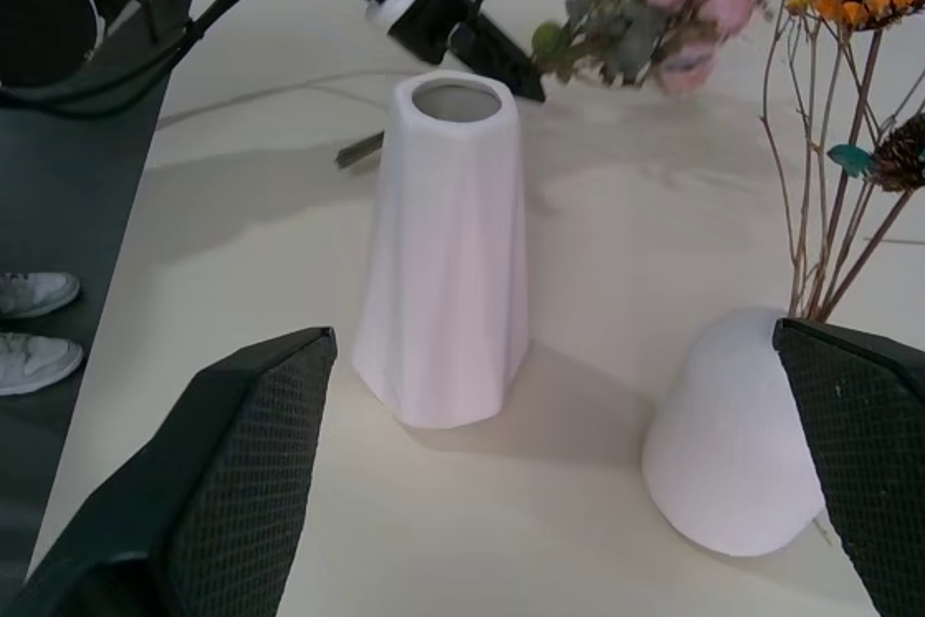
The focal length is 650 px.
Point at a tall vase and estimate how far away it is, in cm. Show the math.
Location: (445, 272)
Edge pixels: (372, 240), (524, 262)
Size in pixels = √((524 - 372)² + (262 - 240)²) = 154 px
True size ≈ 6.1 cm
Depth = focal length · true size / size in pixels = 650 · 6.1 / 154 = 25.7 cm
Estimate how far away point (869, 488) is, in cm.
7.7
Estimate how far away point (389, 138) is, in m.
0.225
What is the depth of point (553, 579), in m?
0.253
